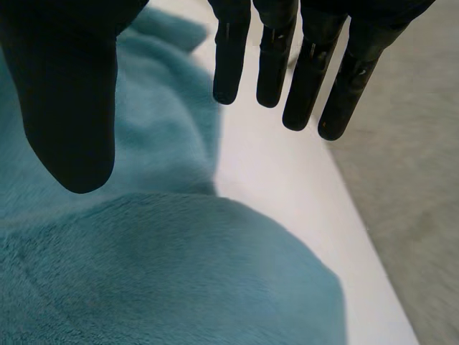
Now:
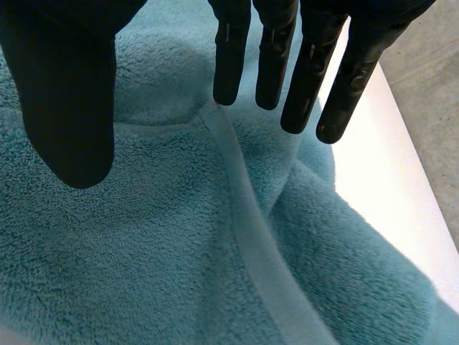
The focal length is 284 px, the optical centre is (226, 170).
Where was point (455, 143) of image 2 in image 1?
[439, 303]
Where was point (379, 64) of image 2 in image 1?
[356, 211]
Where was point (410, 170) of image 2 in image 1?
[396, 333]
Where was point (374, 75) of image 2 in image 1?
[351, 225]
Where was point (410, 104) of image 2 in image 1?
[389, 254]
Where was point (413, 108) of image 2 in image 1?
[392, 258]
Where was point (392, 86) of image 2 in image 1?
[370, 234]
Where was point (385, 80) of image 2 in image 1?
[363, 228]
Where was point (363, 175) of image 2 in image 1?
out of view
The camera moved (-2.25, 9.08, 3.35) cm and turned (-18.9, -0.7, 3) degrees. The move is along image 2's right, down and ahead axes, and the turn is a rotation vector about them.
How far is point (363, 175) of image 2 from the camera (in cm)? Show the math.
Match in image 1: out of view, so can't triangulate
Estimated depth ≈ 38.5 cm
